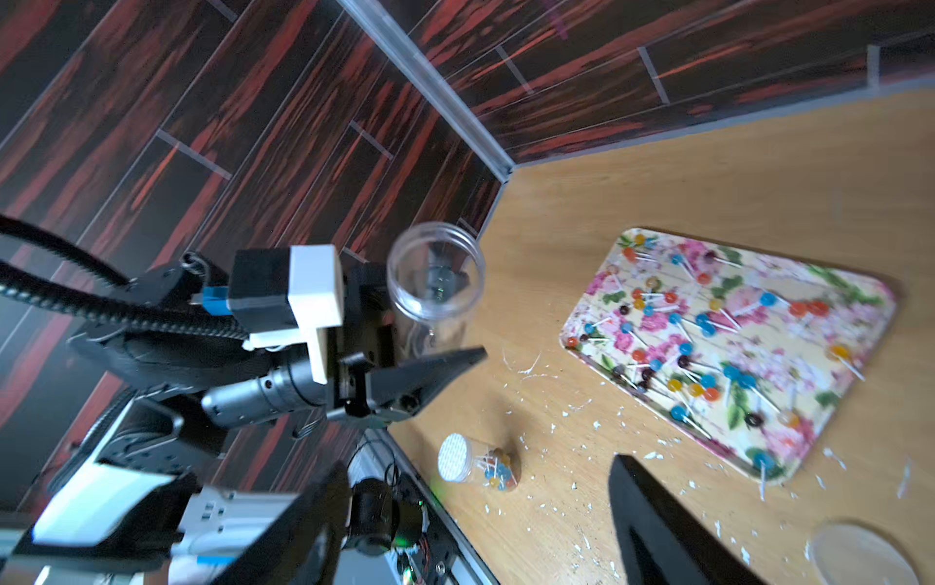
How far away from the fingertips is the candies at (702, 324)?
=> roughly 40.9 centimetres
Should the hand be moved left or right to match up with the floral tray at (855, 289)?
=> right
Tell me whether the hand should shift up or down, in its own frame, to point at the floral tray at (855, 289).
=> down
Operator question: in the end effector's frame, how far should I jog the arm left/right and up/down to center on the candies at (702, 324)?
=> right by 27.4 centimetres, down by 12.4 centimetres
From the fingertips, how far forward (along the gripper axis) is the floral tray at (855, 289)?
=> roughly 22.8 centimetres
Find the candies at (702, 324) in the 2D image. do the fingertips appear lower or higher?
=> lower
